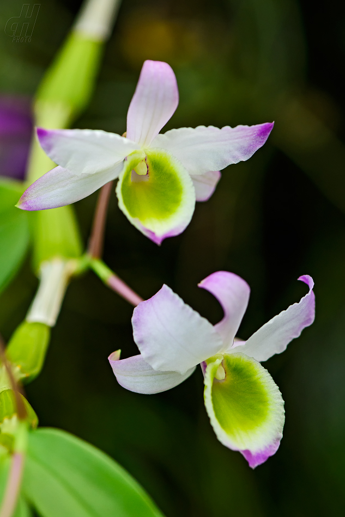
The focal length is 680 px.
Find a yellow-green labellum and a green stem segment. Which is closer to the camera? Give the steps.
Yellow-green labellum: pixel (243, 403), depth ≈ 13.8 cm
Green stem segment: pixel (114, 282), depth ≈ 16.4 cm
Depths: 13.8 < 16.4
Closer: yellow-green labellum
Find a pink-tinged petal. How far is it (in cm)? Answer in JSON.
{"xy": [212, 145], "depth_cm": 13.3}
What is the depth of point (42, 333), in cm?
15.6
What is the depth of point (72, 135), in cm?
12.2
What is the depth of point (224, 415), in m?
0.134
